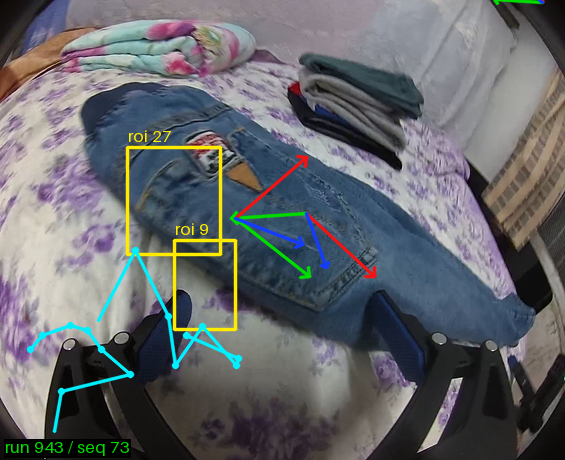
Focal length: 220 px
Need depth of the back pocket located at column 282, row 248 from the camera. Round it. around 10 cm
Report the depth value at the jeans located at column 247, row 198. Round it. around 11 cm
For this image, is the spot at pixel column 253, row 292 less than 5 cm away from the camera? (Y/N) N
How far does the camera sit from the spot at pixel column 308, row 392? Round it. around 9 cm
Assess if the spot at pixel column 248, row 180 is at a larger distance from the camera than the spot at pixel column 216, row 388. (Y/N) Y
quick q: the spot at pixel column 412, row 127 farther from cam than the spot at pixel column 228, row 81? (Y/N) Y
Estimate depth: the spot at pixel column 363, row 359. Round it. around 11 cm
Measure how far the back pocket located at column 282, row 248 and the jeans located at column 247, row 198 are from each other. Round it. around 3 cm
